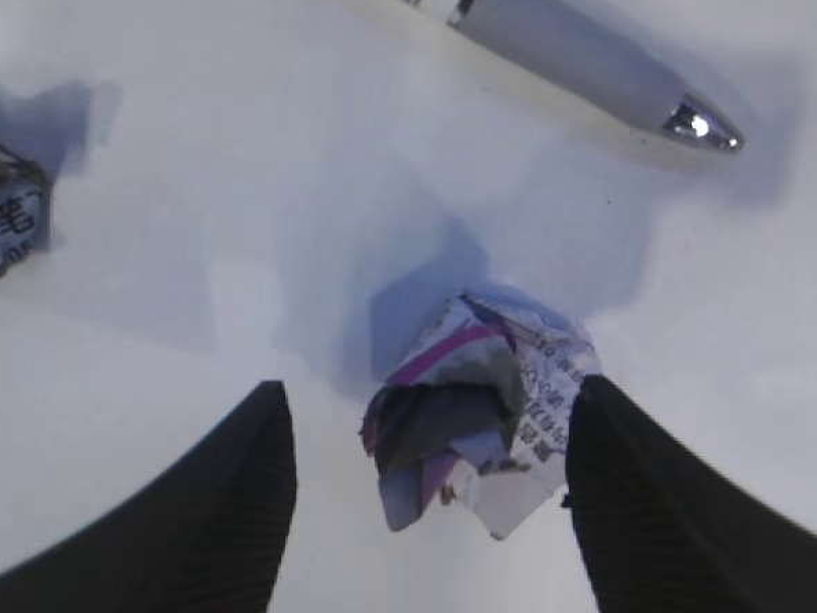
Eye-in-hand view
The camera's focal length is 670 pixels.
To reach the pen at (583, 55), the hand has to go right.
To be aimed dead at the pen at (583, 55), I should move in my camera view up.
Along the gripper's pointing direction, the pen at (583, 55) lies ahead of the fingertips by 13 mm.
